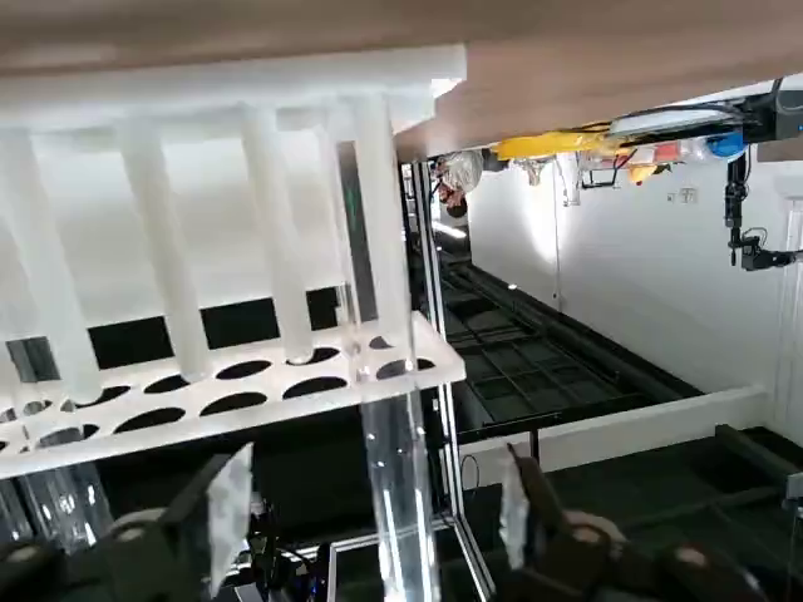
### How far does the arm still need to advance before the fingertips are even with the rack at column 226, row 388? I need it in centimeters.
approx. 2.4 cm

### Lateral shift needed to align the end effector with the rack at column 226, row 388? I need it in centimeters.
left: 5.7 cm

